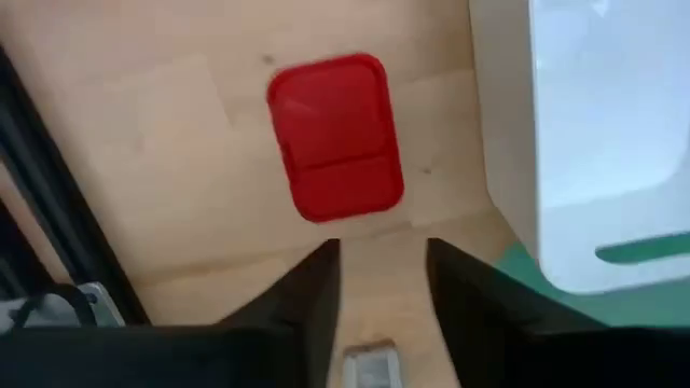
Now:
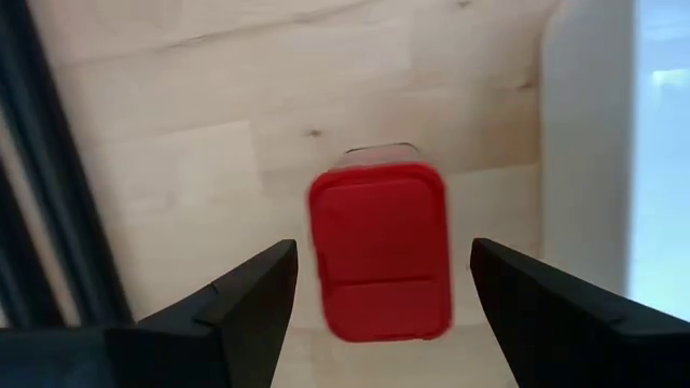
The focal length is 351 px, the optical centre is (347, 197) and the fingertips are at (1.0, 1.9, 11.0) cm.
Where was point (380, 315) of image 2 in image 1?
[342, 192]
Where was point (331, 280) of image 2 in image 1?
[297, 167]
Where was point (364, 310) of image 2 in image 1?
[328, 190]
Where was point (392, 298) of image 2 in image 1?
[351, 175]
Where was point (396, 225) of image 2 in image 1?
[347, 108]
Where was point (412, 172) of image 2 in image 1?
[356, 59]
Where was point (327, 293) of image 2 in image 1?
[294, 181]
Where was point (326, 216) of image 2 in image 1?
[285, 107]
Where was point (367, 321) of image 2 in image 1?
[331, 200]
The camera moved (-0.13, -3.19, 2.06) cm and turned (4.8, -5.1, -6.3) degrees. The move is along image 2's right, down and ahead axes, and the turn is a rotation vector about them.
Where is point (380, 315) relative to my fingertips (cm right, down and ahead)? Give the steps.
Same point in image 1: (342, 192)
Lens distortion: small
Corrected for the turn = (342, 192) rotated by (-4.8, 5.1, 6.3) degrees = (372, 223)
Parallax in y = 223 - 315 = -92 px
Pixels from centre = 223 - 197 = 26 px
Depth = (focal length × move down - pixels from centre × move ahead) / parallax = (351 × (-3.19) - 26 × 2.06) / (-92) = (-1119.69 - 53.56) / (-92) = -1173.25 / (-92) = 12.8 cm
Right of the camera = (x - centre x) × depth / focal length = (380 - 347) × 12.8 / 351 = 1.2 cm
Down from the camera = (y - centre y) × depth / focal length = (315 - 197) × 12.8 / 351 = 4.3 cm
Offset = (right, down, depth) - fingertips = (1.2, 4.3, 12.8) - (1.0, 1.9, 11.0) = (0.2, 2.4, 1.8) cm
Would closing now pinch that exact spot? no
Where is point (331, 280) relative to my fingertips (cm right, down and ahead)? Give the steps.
Same point in image 1: (297, 167)
Lens distortion: small
Corrected for the turn = (297, 167) rotated by (-4.8, 5.1, 6.3) degrees = (331, 193)
Parallax in y = 193 - 280 = -87 px
Pixels from centre = 193 - 197 = -4 px
Depth = (focal length × move down - pixels from centre × move ahead) / parallax = (351 × (-3.19) - (-4) × 2.06) / (-87) = (-1119.69 - (-8.24)) / (-87) = -1111.45 / (-87) = 12.8 cm
Right of the camera = (x - centre x) × depth / focal length = (331 - 347) × 12.8 / 351 = -0.6 cm
Down from the camera = (y - centre y) × depth / focal length = (280 - 197) × 12.8 / 351 = 3.0 cm
Offset = (right, down, depth) - fingertips = (-0.6, 3.0, 12.8) - (1.0, 1.9, 11.0) = (-1.6, 1.1, 1.8) cm
Would closing now pinch that exact spot? maybe
